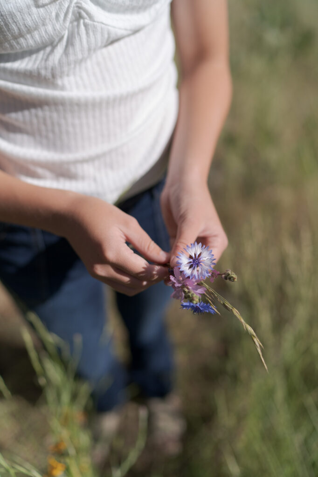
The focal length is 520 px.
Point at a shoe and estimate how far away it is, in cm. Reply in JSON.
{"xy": [166, 424], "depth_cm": 160.3}
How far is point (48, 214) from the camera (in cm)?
92.1
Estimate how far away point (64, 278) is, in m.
1.129
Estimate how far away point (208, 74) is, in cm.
108.4
